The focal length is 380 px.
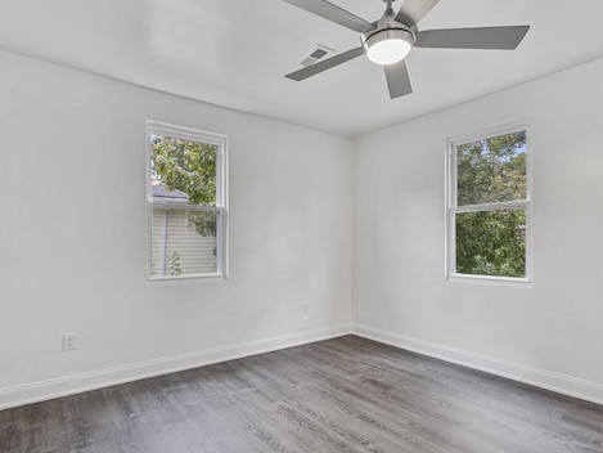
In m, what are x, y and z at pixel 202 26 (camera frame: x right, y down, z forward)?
(-0.63, -1.26, 2.45)

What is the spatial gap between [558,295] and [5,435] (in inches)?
159

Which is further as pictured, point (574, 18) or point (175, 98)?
point (175, 98)

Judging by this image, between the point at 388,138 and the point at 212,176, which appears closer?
the point at 212,176

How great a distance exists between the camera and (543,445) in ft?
7.18

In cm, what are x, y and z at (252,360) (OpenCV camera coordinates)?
(-49, 135, 373)

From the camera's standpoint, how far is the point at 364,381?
3209 millimetres

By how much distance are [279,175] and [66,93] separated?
2.11 meters

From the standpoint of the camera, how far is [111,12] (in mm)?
2307

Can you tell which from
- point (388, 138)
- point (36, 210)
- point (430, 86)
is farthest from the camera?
point (388, 138)

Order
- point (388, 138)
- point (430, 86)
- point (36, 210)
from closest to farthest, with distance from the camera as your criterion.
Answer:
point (36, 210)
point (430, 86)
point (388, 138)

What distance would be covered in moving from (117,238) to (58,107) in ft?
3.57

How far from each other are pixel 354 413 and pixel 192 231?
7.19 ft

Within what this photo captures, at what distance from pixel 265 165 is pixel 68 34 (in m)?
2.07

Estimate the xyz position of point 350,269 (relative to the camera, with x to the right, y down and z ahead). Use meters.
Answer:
(0.64, 0.57, 4.92)

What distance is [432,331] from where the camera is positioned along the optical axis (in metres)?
3.94

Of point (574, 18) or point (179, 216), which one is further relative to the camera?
point (179, 216)

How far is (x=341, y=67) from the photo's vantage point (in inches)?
118

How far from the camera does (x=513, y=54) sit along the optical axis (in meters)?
2.82

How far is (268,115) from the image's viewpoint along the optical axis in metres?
4.12

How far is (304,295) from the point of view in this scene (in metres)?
4.43

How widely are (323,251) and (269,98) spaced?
6.29ft

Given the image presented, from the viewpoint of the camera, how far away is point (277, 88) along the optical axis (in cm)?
340
